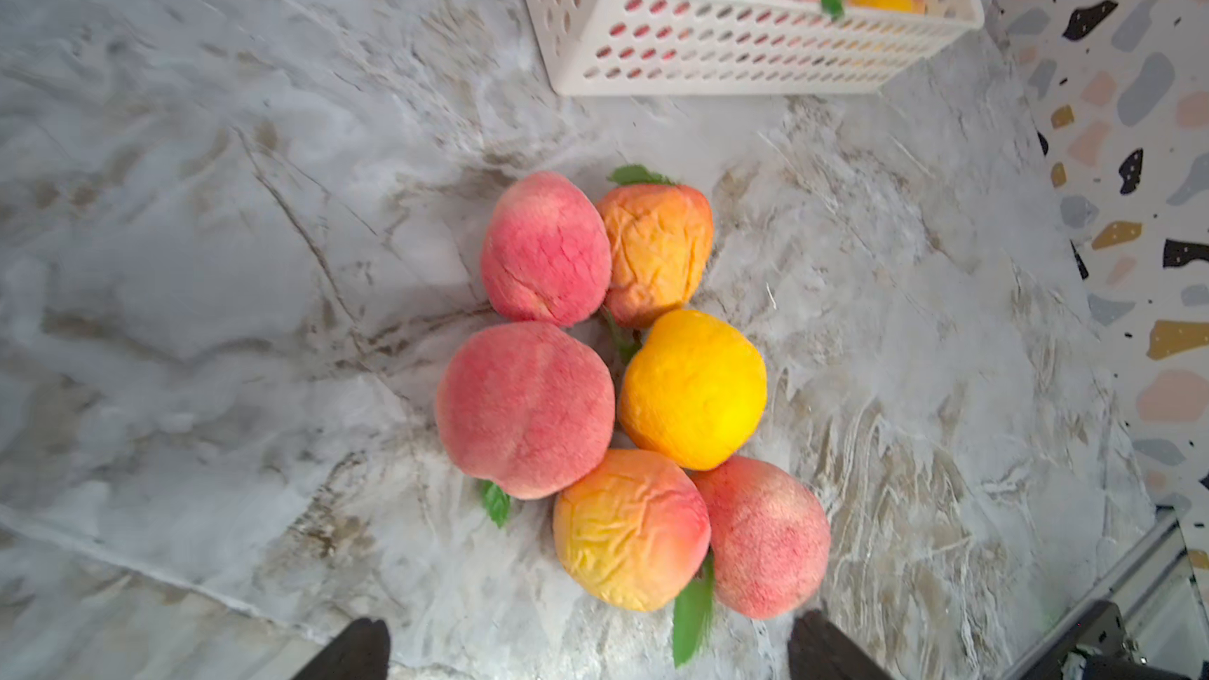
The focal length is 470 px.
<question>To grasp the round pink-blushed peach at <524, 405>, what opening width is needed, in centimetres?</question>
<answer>~6.9cm</answer>
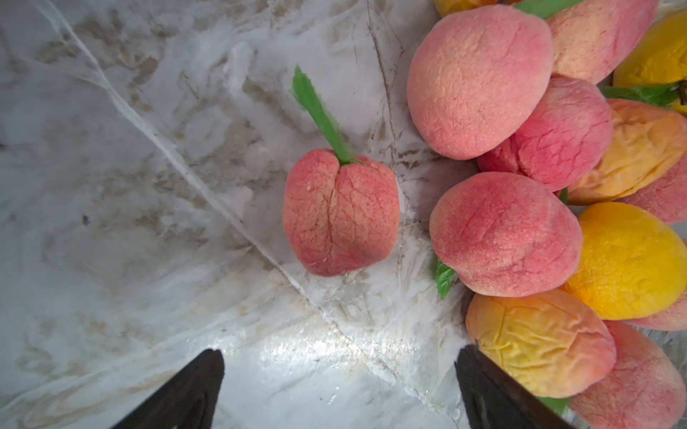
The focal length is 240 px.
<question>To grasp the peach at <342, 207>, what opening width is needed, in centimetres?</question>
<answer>~5.7cm</answer>
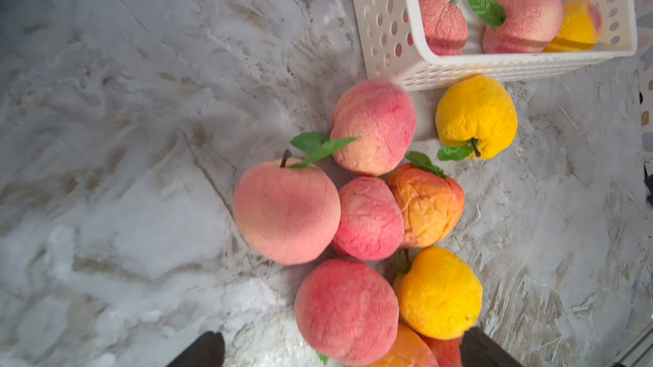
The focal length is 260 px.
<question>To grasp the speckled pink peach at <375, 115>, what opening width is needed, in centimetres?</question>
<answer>~6.0cm</answer>
